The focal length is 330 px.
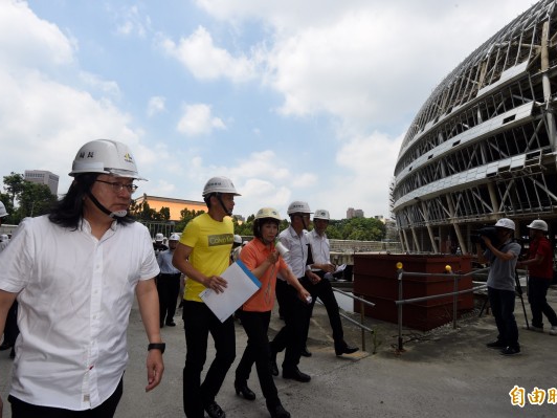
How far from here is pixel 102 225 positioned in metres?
1.90

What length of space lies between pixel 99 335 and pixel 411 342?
5241 mm

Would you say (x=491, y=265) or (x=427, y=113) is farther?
(x=427, y=113)

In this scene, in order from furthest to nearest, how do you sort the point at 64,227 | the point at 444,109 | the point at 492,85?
the point at 444,109 > the point at 492,85 > the point at 64,227

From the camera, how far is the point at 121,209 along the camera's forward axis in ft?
6.25

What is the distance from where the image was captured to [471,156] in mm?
32996

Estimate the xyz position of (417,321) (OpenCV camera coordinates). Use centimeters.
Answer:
(276, 223, 644)

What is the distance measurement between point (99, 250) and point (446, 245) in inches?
1656

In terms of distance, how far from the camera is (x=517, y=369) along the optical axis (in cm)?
434

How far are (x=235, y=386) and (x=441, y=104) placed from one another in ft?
151

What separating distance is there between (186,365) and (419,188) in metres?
46.0

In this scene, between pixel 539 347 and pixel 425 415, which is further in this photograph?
pixel 539 347

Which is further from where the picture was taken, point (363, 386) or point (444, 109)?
point (444, 109)

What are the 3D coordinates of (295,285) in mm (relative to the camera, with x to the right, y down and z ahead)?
(200, 872, 3743)

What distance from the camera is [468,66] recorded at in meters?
36.8

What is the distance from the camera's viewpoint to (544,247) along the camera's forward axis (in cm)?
597

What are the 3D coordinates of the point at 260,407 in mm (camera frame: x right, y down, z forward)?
(-183, 2013, 3351)

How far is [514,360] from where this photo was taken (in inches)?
183

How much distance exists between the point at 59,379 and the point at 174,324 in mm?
5908

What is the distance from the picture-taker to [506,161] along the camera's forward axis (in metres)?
28.6

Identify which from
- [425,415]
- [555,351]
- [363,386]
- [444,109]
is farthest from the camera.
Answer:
[444,109]

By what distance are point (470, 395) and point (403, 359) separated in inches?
43.9

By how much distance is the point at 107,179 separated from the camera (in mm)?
1853
